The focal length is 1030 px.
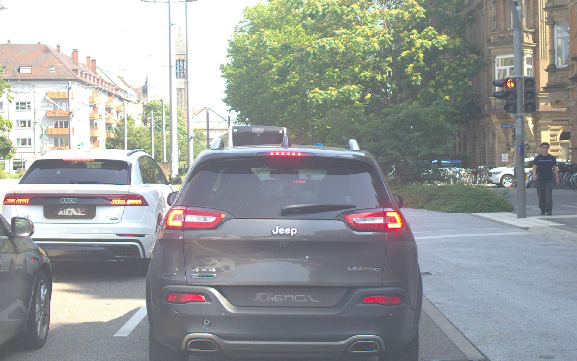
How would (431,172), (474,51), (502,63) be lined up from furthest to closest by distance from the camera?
(474,51) > (502,63) > (431,172)

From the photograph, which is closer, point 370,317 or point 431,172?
point 370,317

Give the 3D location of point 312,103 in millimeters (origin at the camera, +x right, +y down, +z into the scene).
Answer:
(1695, -4738, 66669)

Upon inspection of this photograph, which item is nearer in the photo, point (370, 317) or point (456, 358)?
point (370, 317)

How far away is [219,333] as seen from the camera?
6.22m

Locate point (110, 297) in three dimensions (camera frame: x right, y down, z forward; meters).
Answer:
(-1.97, 1.33, 11.52)

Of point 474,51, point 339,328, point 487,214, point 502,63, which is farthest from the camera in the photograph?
point 474,51

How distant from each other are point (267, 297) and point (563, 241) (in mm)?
11831

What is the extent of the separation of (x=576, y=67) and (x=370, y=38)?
1706 centimetres

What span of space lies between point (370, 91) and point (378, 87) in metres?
1.14

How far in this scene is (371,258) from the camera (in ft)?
20.8

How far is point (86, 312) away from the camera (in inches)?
403

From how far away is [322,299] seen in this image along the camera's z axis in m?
6.34

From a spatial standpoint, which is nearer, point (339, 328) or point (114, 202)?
point (339, 328)

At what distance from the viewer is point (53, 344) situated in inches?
336

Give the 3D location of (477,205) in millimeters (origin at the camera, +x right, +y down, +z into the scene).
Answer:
(4974, 743, 26776)

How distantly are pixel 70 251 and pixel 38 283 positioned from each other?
4714mm

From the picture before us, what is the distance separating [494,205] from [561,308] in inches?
654

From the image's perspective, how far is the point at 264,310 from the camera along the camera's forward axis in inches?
249

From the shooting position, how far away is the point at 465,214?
25.9 meters

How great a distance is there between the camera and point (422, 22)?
199 ft

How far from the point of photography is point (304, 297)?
638 centimetres

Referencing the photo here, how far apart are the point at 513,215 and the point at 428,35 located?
130 ft
